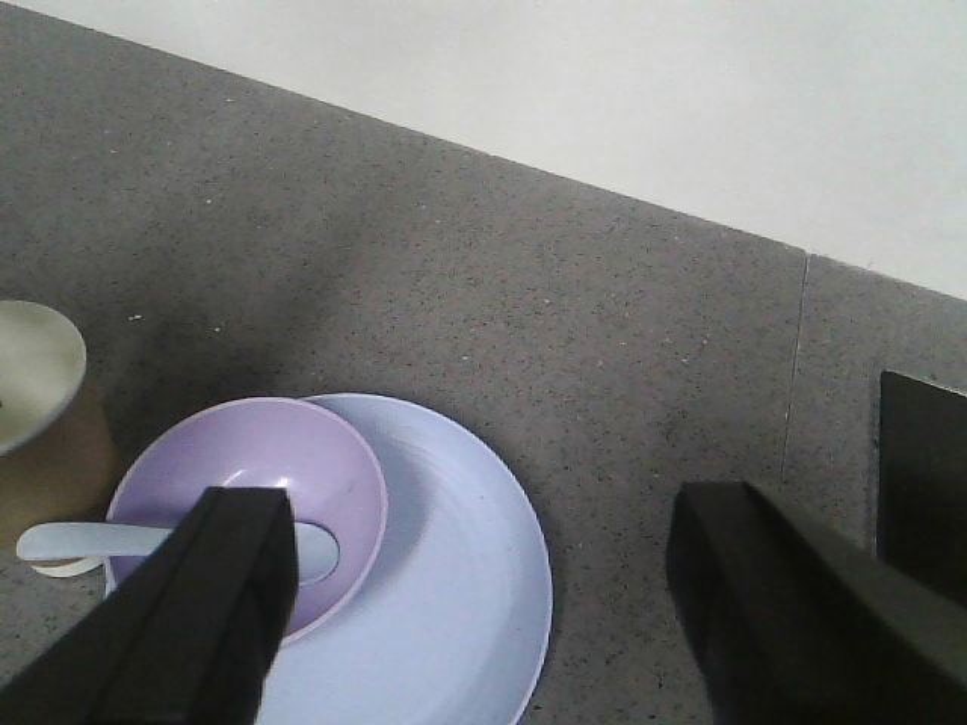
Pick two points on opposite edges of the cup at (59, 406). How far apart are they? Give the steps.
Real size ≈ 9.4 cm
Edges: (59, 313), (59, 518)
Size in the image = 518 − 313 = 205 px
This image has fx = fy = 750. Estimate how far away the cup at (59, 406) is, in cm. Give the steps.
Distance from the camera = focal length × real size ÷ size in the image = 750 × 9.4 ÷ 205 = 34.4 cm
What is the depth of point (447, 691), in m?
0.376
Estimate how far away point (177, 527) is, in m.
0.098
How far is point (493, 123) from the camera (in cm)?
62.6
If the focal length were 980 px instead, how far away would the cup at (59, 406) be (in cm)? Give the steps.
Distance from the camera = focal length × real size ÷ size in the image = 980 × 9.4 ÷ 205 = 44.9 cm
